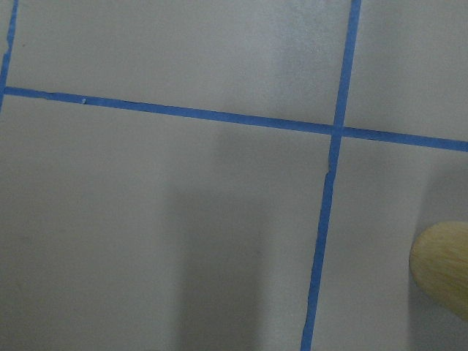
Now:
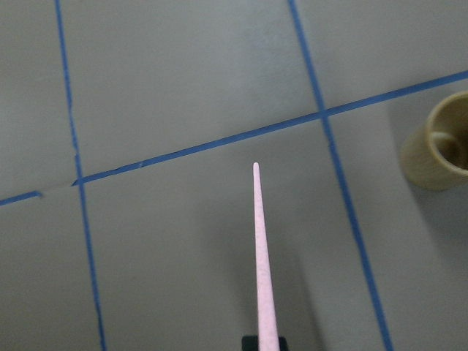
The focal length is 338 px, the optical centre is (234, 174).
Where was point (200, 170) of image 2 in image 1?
[156, 138]
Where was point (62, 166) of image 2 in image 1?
out of view
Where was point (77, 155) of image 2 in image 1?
[7, 53]
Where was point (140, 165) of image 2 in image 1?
[83, 100]
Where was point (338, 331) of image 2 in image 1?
out of view
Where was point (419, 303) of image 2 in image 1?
out of view
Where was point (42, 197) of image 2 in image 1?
out of view
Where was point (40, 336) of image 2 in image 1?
out of view
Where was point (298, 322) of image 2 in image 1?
out of view
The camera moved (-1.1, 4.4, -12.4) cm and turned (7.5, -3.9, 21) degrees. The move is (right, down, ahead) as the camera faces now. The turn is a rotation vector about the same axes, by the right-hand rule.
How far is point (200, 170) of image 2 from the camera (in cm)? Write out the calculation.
In image 1: (156, 138)
Lens distortion: small
With the camera's turn undone = (156, 138) rotated by (-7.5, 3.9, -21) degrees = (180, 207)
Shift in y = 207 - 170 = 37 px
Pixels from centre = 207 - 174 = 33 px
Depth = (focal length · move down - pixels from centre · move ahead) / shift = (338 · 4.4 - 33 · (-12.4)) / 37 = (1487.2 - (-409.2)) / 37 = 1896.4 / 37 = 51.3 cm
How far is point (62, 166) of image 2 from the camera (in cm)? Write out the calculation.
In image 1: out of view, so can't triangulate
Depth ≈ 57.6 cm
